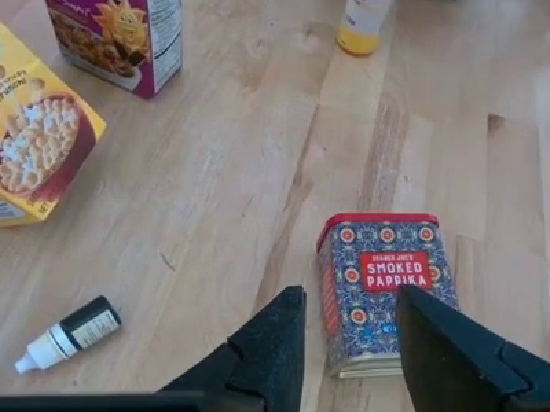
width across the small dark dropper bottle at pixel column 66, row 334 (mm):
17
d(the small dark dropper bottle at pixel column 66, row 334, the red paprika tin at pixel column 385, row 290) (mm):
157
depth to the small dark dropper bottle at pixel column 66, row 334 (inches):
8.3
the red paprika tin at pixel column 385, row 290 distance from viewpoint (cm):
22.8
